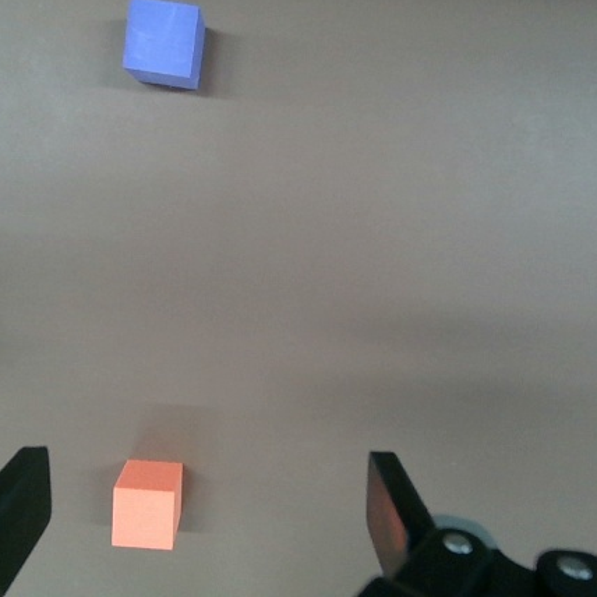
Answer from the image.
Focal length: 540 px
**alignment move for the orange block?**
8.4 cm to the left and 21.4 cm down.

**How far past the fingertips, in the pointing direction, is the orange block?**
Roughly 33.9 cm.

